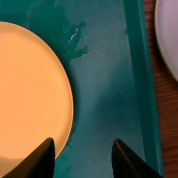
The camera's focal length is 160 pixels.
hand lined up w/ the puddle seen at (71, 34) to within 20 mm?
no
Forward gap along the gripper's axis between gripper tips and the puddle seen at (71, 34), in millimetres? No need to be exact. Just the number.
120
